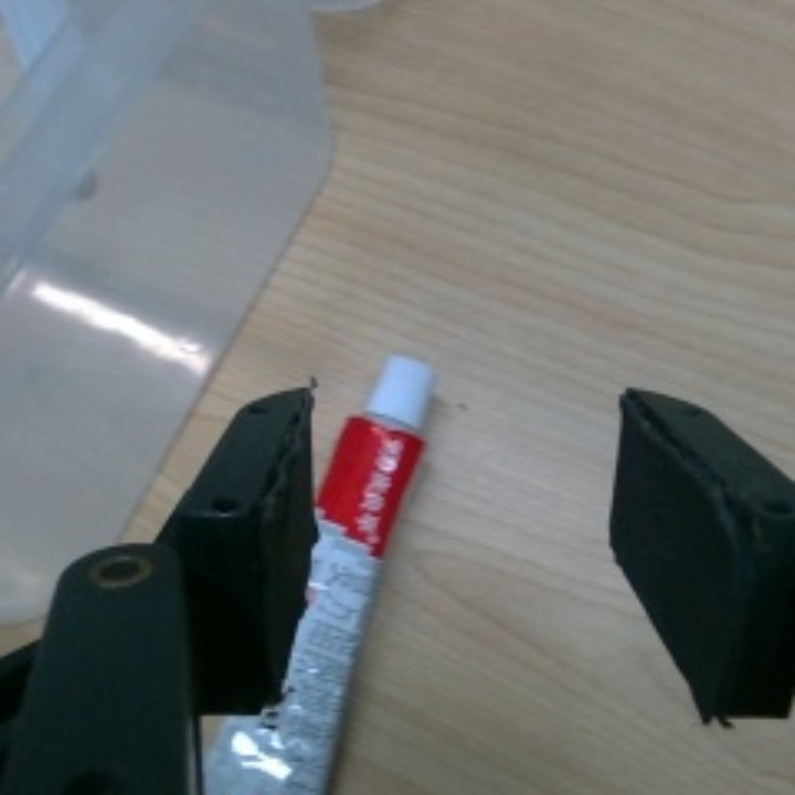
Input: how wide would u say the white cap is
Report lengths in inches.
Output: 0.5 inches
